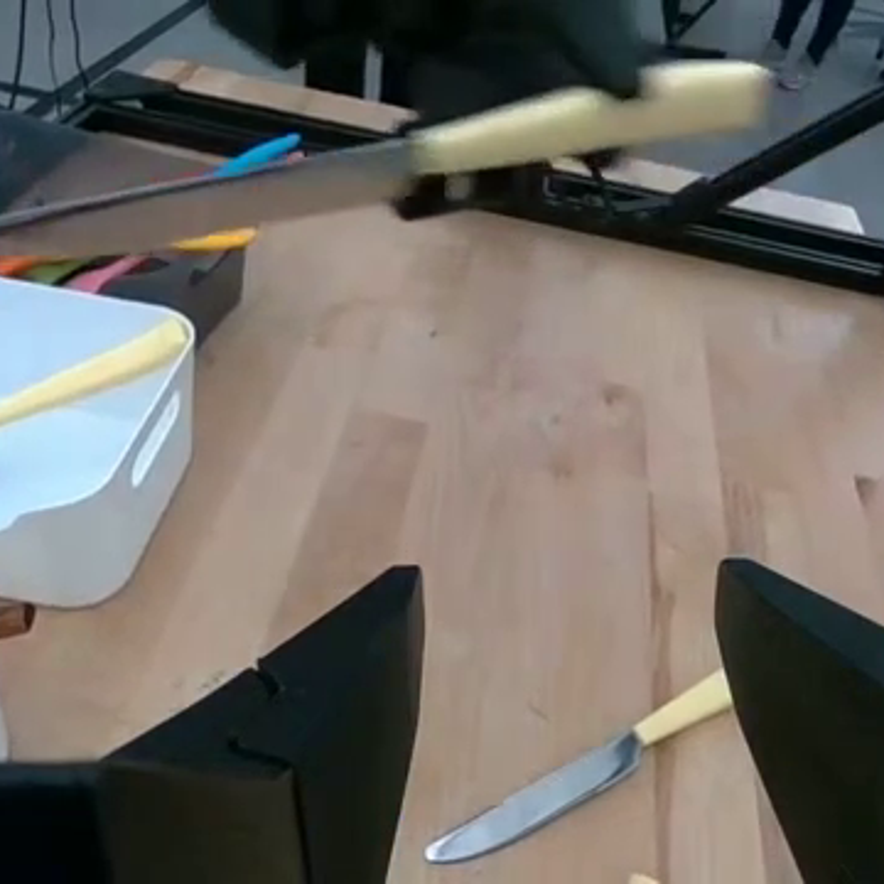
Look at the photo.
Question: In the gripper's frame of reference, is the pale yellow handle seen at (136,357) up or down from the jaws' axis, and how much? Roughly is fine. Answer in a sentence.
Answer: The gripper's vertical error to the pale yellow handle seen at (136,357), expressed in its own frame, is 3 cm down.

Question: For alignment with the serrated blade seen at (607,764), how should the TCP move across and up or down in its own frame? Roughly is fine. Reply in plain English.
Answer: Needs 4 cm right and 19 cm down to point at the serrated blade seen at (607,764).

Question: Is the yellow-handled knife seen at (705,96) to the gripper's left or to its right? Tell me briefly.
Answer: Should be right.

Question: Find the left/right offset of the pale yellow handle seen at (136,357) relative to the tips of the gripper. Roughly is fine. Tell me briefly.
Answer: Close to 18 cm left.

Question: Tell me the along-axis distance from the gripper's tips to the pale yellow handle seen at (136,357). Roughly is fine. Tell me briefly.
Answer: 28 cm from the fingertips.

